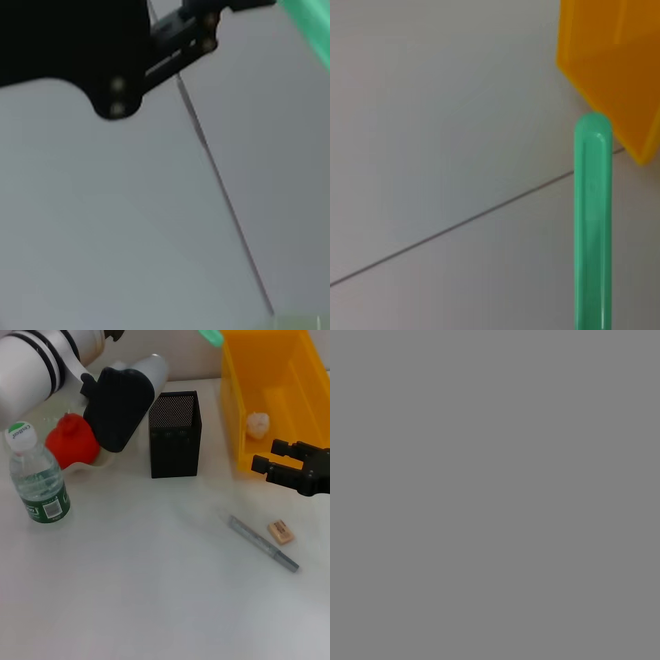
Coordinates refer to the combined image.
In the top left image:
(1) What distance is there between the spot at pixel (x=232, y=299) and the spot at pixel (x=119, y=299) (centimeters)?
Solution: 13.9
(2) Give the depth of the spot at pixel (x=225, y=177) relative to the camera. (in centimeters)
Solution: 63.3
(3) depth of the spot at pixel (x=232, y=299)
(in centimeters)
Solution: 68.2
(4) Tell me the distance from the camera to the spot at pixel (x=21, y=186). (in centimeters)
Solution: 83.1
